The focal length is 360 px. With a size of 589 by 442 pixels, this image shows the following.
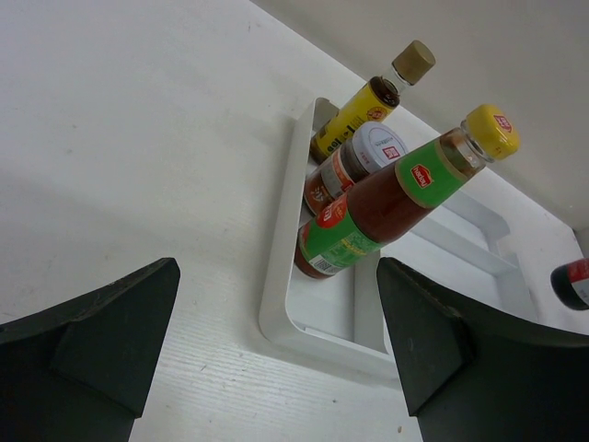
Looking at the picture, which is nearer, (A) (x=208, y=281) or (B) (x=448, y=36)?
(A) (x=208, y=281)

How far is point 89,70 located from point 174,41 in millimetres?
107

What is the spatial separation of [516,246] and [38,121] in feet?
2.185

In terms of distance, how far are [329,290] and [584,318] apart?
556 millimetres

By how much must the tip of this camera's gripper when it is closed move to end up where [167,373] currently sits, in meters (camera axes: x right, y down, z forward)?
(-0.073, 0.078, 0.080)

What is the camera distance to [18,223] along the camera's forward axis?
0.224 meters

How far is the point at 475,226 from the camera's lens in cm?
54.0

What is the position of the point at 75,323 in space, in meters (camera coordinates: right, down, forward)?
(-0.048, 0.022, 0.081)

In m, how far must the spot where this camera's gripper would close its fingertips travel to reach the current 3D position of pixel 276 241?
0.164

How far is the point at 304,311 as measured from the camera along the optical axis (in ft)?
1.005

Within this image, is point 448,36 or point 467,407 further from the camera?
point 448,36

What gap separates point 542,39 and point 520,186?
0.327m

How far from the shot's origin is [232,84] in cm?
39.5

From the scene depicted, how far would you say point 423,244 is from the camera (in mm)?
445

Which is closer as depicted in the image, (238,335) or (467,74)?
(238,335)

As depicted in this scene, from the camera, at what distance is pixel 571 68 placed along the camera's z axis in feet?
1.779

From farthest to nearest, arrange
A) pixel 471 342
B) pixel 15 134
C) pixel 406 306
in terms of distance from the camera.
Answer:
pixel 15 134 > pixel 406 306 > pixel 471 342

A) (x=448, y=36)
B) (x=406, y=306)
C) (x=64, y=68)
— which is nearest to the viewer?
(x=406, y=306)

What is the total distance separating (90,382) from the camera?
8.6 cm

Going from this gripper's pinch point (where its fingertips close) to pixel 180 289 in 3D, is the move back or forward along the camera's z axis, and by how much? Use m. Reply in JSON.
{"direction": "forward", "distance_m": 0.110}

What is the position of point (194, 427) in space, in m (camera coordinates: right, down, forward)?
(-0.058, 0.126, 0.223)

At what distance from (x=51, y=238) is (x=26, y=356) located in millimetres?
196

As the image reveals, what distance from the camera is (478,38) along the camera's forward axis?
0.528 m

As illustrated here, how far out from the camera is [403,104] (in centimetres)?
63.9

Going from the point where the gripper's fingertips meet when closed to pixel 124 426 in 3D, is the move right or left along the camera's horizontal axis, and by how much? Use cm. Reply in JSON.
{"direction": "left", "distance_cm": 4.3}

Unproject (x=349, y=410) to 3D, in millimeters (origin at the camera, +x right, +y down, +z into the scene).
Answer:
(50, 148, 287)

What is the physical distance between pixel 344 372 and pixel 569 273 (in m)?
0.378
